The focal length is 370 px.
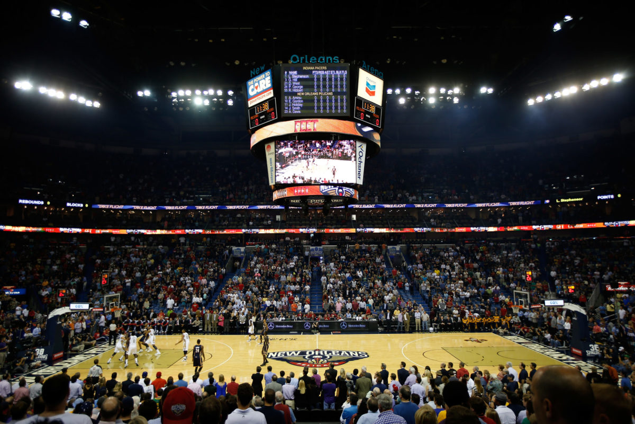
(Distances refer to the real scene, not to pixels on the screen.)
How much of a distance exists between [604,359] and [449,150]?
3241 centimetres

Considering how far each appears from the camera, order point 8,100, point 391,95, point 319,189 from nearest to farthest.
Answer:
point 319,189
point 391,95
point 8,100

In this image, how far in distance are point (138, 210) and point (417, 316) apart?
31686 millimetres

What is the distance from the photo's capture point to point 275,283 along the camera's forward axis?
30.6m

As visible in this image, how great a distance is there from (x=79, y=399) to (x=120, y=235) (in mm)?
33349

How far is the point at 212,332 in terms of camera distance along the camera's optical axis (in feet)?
81.1

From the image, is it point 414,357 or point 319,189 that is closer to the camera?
point 319,189

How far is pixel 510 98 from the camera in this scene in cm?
2819

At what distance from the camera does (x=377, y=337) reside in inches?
901

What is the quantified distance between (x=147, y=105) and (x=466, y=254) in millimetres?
30502

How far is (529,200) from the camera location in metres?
36.2

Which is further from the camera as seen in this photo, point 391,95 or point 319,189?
point 391,95

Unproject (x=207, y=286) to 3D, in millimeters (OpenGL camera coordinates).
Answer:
(-8854, -6009, -29375)

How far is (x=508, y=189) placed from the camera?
1521 inches

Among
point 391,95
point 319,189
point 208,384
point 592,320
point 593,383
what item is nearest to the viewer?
point 593,383

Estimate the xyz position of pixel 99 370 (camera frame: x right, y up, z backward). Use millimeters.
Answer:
(-7548, -5475, -12688)

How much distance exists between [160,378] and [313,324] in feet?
46.7

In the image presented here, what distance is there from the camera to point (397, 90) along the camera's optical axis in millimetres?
24719

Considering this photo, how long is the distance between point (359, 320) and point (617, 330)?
13.7m

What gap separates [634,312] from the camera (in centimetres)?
2017

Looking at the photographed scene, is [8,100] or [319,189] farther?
[8,100]

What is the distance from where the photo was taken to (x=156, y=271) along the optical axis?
1280 inches

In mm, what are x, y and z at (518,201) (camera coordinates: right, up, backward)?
(20129, 1032, -36594)
